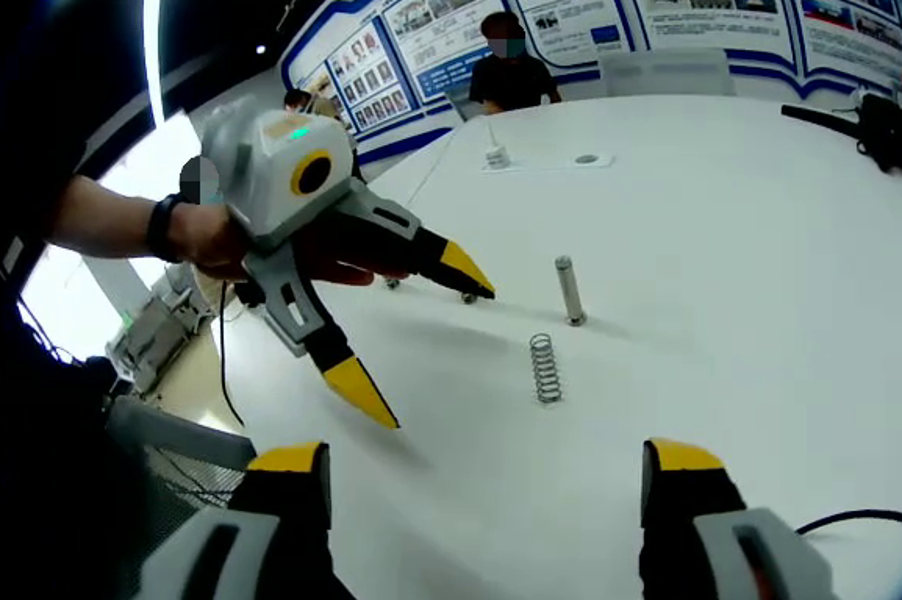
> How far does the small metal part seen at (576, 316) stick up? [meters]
0.057
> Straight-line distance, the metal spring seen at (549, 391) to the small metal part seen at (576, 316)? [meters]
0.064
